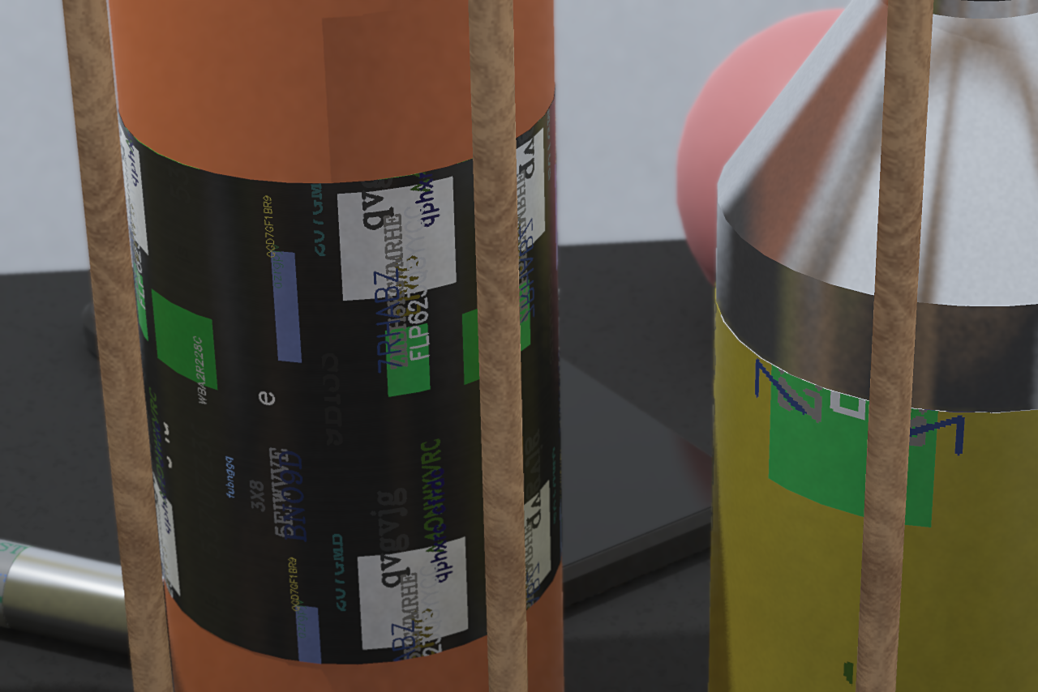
1. Let me know the depth of the battery located at (63, 597). In m, please.
0.461 m.
2. Which is nearer to the camera, would you say: the spot at pixel (492, 323) or the spot at pixel (542, 322)?
The spot at pixel (492, 323).
3. Is the spot at pixel (203, 442) at less than 0.22 m from the camera?
Nope.
